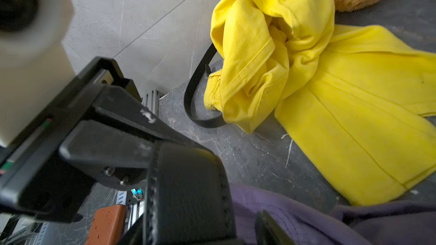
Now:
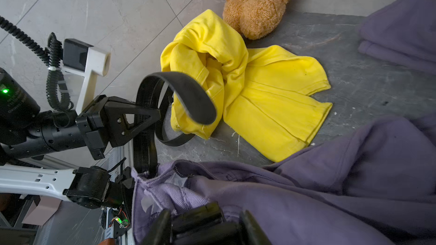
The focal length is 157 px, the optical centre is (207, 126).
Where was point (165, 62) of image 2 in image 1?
[218, 20]
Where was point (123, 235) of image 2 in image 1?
[135, 205]
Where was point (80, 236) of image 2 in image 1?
[94, 187]
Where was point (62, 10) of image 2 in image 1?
out of view
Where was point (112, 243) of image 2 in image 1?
[123, 210]
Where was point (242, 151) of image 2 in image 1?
[293, 163]
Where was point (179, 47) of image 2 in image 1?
[244, 2]
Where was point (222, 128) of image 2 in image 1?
[269, 124]
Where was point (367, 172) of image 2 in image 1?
out of view
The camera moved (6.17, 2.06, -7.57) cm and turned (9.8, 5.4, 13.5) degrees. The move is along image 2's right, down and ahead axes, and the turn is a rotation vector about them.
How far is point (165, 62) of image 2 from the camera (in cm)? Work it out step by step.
Same point in image 1: (218, 20)
Lens distortion: small, but non-square pixels can throw off triangulation
Estimated depth ≈ 40.3 cm
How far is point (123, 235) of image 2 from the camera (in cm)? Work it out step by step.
Same point in image 1: (135, 205)
Lens distortion: small, but non-square pixels can throw off triangulation
Estimated depth ≈ 41.1 cm
